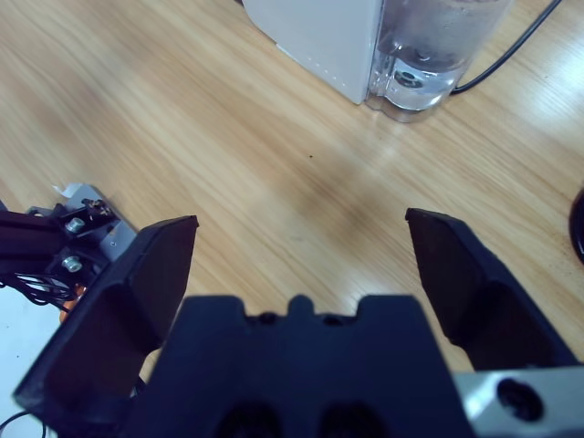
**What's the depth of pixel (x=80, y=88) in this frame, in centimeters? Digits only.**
34.8

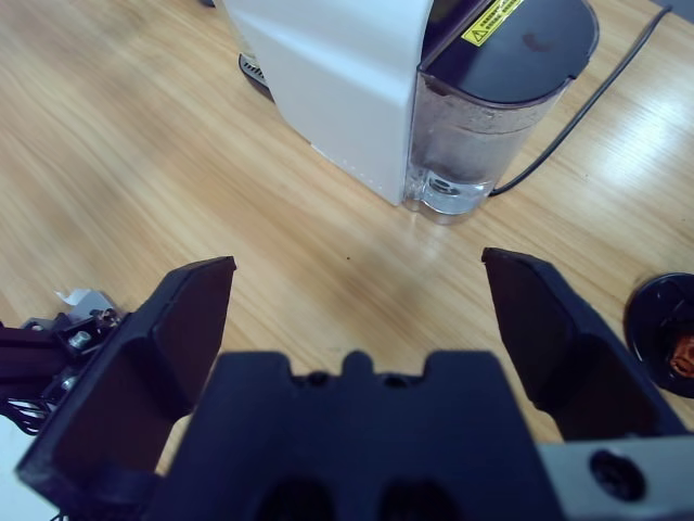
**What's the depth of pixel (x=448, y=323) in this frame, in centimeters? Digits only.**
30.4

